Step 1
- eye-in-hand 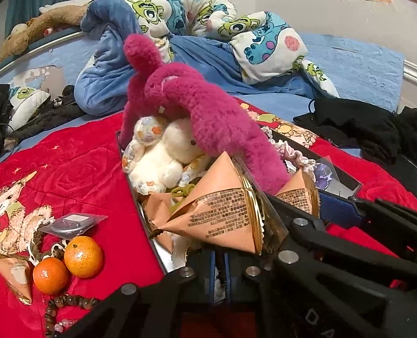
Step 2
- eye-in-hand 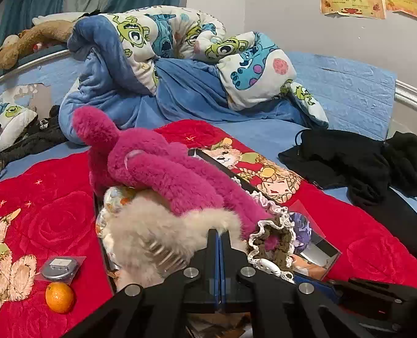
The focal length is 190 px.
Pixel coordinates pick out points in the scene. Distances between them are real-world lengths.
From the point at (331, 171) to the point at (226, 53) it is 708 mm.
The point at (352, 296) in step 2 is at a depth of 89 mm.
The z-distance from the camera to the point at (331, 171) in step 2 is 375 mm.
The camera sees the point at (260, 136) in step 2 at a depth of 588 mm.
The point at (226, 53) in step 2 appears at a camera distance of 767 mm.
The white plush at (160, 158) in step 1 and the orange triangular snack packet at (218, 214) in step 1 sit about 113 mm from each other.
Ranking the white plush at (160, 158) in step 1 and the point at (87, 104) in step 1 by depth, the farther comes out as the point at (87, 104) in step 1.
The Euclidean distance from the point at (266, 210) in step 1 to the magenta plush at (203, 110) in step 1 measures 82 mm.
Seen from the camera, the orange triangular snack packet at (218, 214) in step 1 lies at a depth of 86 mm.
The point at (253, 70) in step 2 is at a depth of 691 mm.
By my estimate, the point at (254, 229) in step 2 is 154 mm from the camera.
